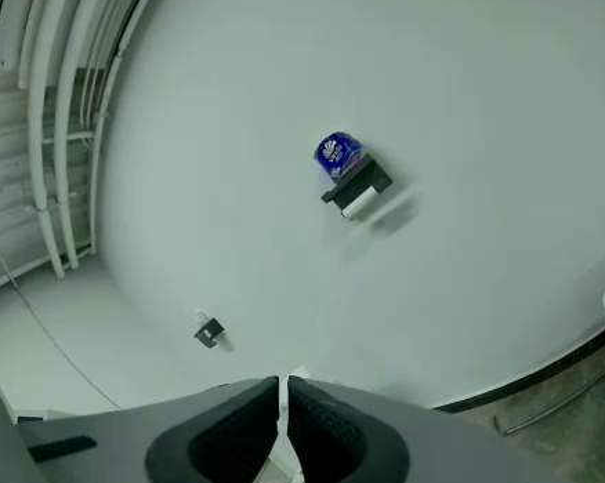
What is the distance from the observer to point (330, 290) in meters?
0.752

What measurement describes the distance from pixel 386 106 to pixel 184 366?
2.363m

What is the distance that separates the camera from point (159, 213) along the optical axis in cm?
101.8

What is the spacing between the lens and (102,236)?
4.983 ft

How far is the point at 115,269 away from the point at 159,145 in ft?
5.018

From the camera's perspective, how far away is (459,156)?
484mm

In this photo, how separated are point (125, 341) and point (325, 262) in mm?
2039

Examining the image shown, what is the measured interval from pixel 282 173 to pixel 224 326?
0.908 meters

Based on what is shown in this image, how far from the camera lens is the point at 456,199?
0.516 metres

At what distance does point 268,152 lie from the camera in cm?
68.9

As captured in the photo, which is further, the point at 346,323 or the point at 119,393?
the point at 119,393

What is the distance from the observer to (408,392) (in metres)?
0.738

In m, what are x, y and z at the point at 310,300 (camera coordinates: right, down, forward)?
(0.032, 0.231, 0.801)

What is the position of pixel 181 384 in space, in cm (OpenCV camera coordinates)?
(-114.7, 133.8, 150.4)

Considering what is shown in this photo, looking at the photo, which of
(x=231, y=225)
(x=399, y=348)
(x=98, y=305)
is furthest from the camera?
(x=98, y=305)

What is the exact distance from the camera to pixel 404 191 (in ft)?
1.869

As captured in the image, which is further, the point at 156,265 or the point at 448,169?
the point at 156,265

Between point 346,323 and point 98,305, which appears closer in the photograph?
point 346,323

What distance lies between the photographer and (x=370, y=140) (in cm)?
56.5

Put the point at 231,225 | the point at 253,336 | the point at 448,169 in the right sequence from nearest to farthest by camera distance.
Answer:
the point at 448,169 < the point at 231,225 < the point at 253,336

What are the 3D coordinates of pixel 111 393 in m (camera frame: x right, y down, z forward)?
(-1.616, 1.237, 1.046)

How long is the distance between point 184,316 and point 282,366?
30.79 inches

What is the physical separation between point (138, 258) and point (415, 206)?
5.578 ft
